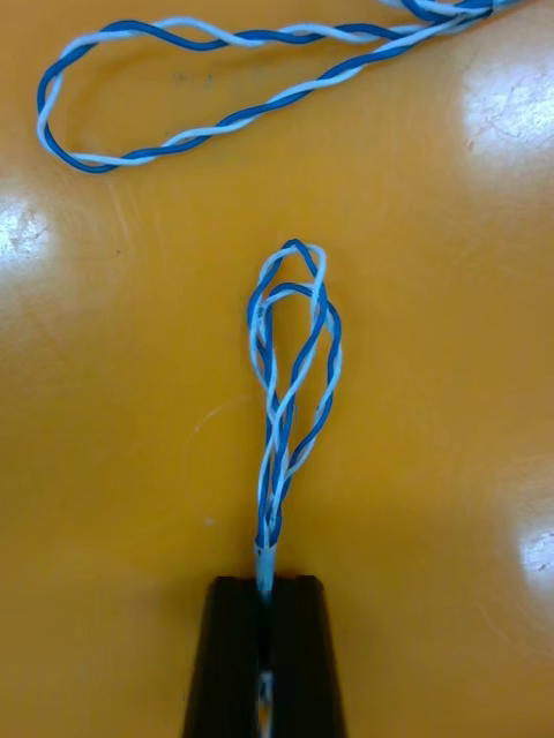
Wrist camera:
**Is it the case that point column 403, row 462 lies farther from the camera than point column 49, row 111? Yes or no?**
yes

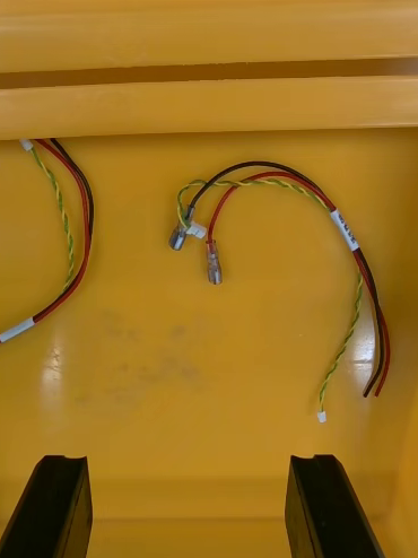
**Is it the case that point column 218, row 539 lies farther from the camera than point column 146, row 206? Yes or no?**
yes

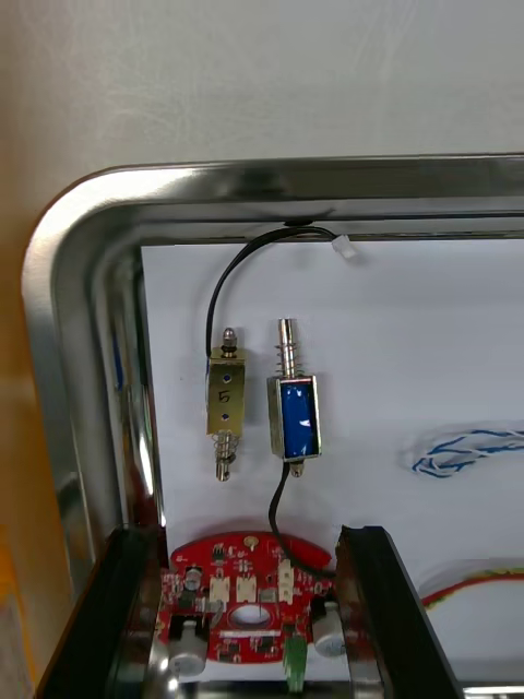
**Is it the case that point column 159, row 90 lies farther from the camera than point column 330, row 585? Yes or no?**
no

